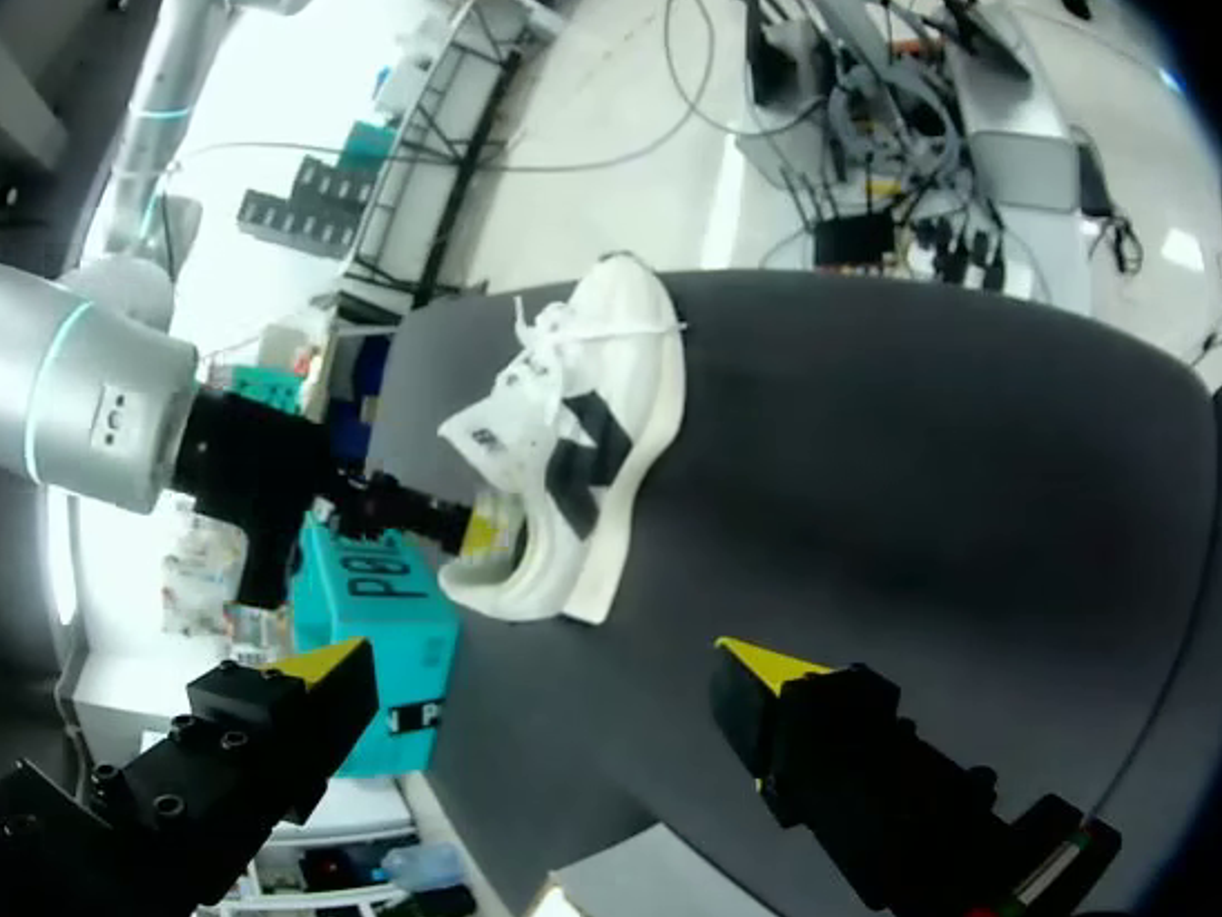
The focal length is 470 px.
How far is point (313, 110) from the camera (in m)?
2.15
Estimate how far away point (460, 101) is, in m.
2.72
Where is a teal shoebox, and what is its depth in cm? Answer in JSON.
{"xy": [353, 590], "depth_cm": 52.6}
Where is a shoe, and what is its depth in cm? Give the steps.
Position in the image: (580, 413)
Opposite edges: (478, 404), (647, 469)
Size in pixels = √((647 - 478)² + (469 - 404)²) = 181 px
Real size ≈ 12.6 cm
Distance from the camera = focal length · real size / size in pixels = 470 · 12.6 / 181 = 32.7 cm
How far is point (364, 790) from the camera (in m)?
2.52
